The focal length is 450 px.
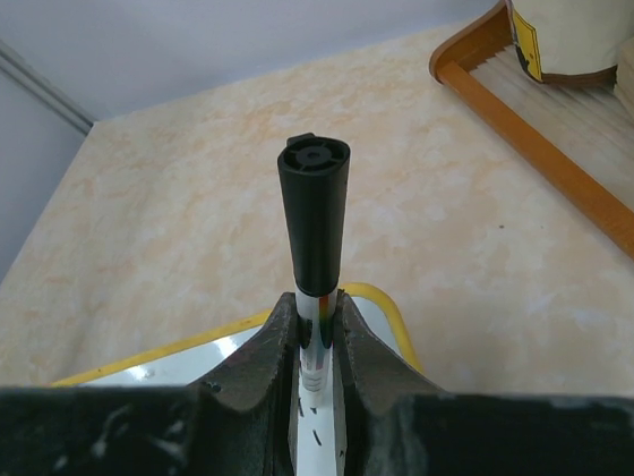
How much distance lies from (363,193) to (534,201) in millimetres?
155

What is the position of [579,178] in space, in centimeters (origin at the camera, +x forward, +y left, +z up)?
(30.8, -18.7, 4.2)

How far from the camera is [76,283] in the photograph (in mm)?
598

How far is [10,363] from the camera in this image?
581 millimetres

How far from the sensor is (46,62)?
2.484 feet

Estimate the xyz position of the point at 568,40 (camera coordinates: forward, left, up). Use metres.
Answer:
(0.314, -0.183, 0.144)

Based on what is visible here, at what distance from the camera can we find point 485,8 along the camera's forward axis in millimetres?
492

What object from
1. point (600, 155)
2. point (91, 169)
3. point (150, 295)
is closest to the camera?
point (600, 155)

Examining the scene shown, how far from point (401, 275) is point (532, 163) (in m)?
0.14

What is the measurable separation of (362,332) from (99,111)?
884 mm

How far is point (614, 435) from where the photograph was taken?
32 mm

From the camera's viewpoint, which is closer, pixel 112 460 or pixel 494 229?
pixel 112 460

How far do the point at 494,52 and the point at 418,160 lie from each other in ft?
0.45

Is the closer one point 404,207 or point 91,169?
point 404,207

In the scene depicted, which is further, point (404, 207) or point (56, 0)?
point (56, 0)

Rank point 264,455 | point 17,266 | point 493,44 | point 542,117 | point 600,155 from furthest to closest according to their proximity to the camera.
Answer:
point 17,266 → point 493,44 → point 542,117 → point 600,155 → point 264,455

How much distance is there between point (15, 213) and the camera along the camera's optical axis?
0.77m

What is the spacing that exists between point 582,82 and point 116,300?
1.738 feet

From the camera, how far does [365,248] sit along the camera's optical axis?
1.306ft

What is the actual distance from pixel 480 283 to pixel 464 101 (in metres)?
0.18

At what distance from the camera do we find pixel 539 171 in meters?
0.34

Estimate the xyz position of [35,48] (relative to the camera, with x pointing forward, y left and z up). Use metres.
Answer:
(0.733, 0.458, 0.309)

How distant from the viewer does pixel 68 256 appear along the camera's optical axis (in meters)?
0.65
